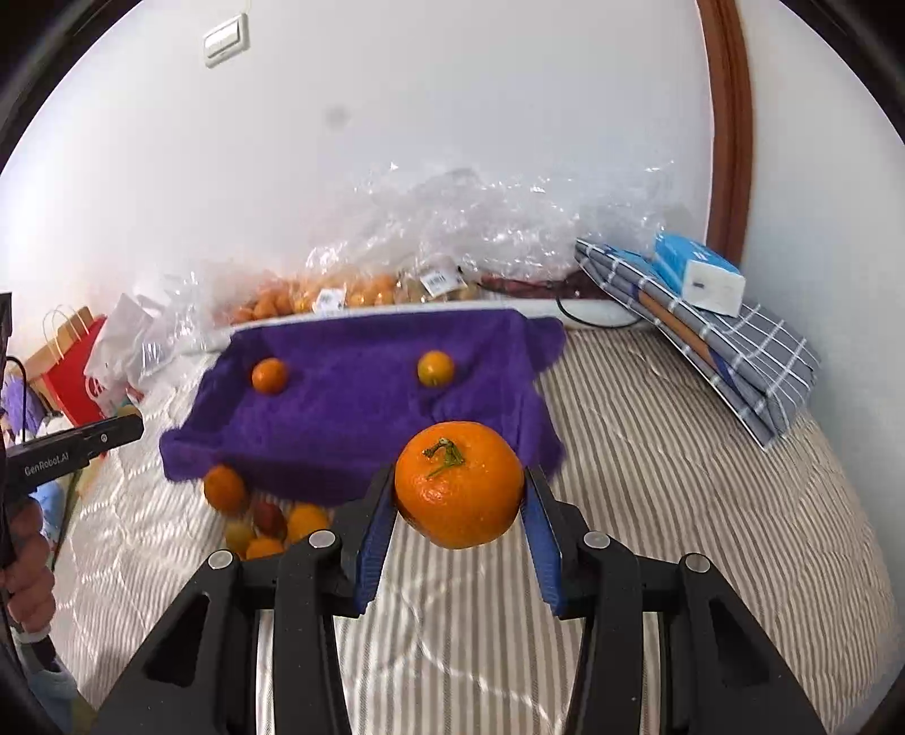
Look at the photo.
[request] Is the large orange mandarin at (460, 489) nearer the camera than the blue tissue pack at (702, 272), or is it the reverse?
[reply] the large orange mandarin
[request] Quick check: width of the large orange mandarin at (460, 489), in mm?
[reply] about 40 mm
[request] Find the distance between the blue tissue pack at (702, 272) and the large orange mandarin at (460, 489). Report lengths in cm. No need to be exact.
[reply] about 39 cm
